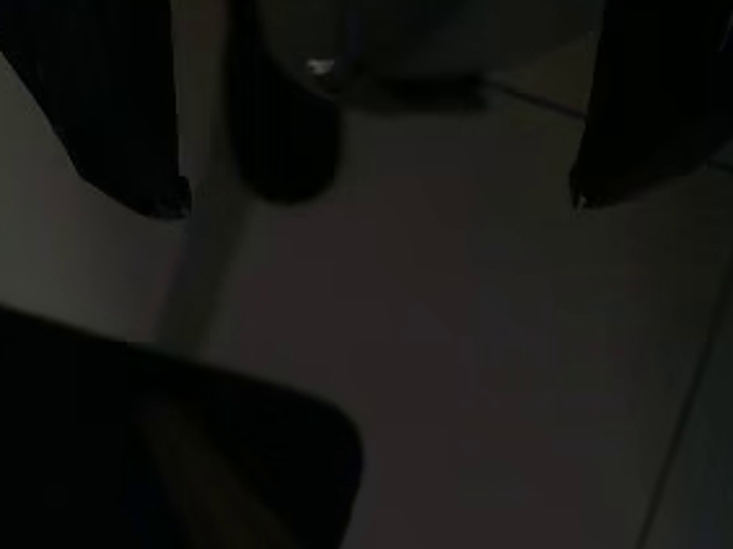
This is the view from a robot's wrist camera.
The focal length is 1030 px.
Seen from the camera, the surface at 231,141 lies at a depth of 68 centimetres.
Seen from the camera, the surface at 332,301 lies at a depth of 70 centimetres.
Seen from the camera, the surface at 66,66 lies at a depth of 8 centimetres.
